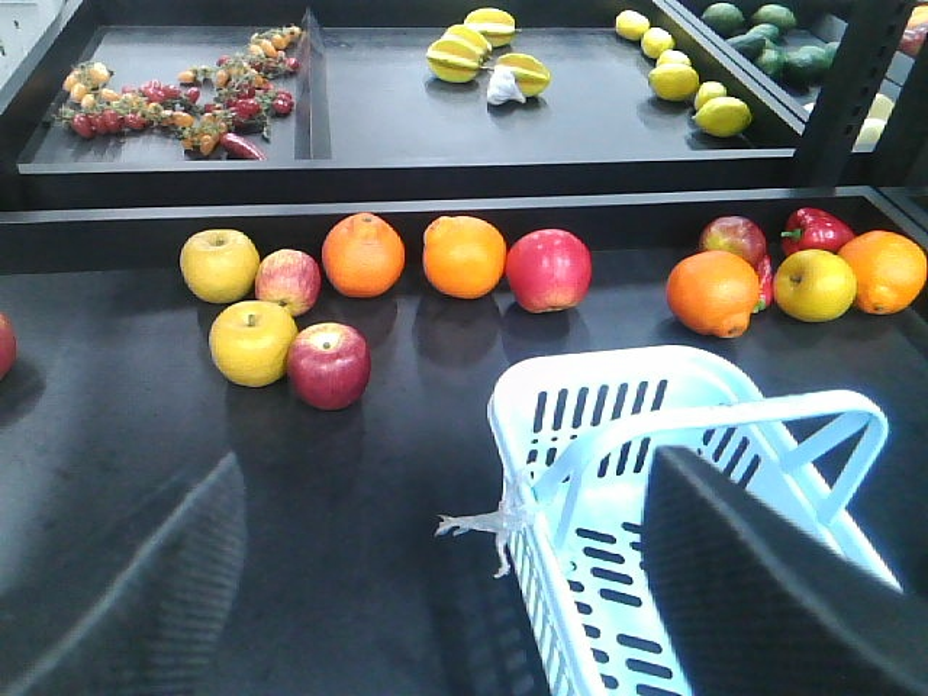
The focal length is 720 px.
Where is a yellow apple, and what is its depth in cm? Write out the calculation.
Location: (221, 260)
Endpoints: (180, 266), (257, 266)
Size in the image = 257 - 180 = 77 px
Physical size ≈ 7.7 cm
Distance = focal length * physical size / size in the image = 720 * 7.7 / 77 = 72.0 cm
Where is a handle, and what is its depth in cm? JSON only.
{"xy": [856, 412], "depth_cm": 40.9}
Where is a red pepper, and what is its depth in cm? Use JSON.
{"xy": [814, 228], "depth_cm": 85.8}
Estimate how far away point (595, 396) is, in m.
0.554
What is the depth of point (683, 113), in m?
1.229
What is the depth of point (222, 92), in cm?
113.3
